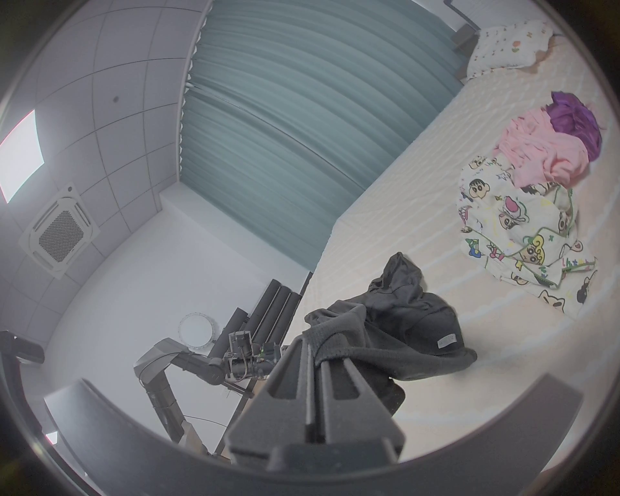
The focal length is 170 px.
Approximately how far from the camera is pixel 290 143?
153.3 cm

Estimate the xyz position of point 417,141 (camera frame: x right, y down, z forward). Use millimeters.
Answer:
(704, -699, 856)

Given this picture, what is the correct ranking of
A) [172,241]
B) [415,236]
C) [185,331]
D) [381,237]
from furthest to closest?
[172,241] > [185,331] > [381,237] > [415,236]

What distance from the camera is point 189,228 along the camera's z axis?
2299mm

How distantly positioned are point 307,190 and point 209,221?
1597 millimetres

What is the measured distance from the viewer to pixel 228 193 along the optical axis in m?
2.234

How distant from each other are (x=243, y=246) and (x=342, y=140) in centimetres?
193.1

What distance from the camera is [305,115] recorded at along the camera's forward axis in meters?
1.302

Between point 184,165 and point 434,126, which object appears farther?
point 184,165

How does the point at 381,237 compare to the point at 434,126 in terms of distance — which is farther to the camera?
the point at 434,126

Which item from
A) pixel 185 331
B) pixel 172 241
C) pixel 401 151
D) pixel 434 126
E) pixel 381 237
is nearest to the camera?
pixel 381 237

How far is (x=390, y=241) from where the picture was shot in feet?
1.825

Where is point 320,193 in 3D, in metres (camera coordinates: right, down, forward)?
(0.123, -0.621, 1.834)

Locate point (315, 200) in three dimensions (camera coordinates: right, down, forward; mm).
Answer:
(71, -562, 1920)

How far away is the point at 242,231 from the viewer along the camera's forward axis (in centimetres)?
251.6

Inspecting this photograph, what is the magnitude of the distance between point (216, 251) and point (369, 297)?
2.481 m

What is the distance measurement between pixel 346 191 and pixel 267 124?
1095 mm

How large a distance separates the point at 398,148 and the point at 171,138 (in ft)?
9.370

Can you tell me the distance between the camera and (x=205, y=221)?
7.510 ft

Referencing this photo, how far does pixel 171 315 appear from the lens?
172.1 centimetres

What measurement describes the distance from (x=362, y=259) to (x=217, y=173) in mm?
2311

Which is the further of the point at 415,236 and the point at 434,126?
the point at 434,126

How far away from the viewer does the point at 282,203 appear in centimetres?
210.6
